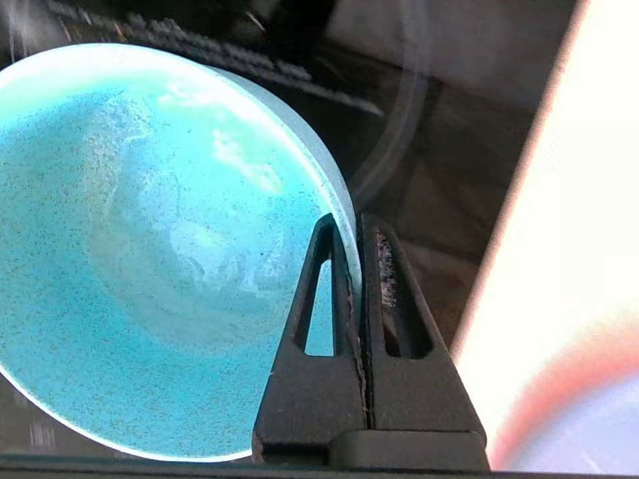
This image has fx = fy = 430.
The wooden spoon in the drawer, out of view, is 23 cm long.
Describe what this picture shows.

A black gripper holds the rim of a speckled turquoise bowl above a dark, glossy surface, with a bright, overexposed pale area on the right.

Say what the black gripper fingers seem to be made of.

Probably plastic

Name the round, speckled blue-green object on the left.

A bowl

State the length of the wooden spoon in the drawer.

23 cm

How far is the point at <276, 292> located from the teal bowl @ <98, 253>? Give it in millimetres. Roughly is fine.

78

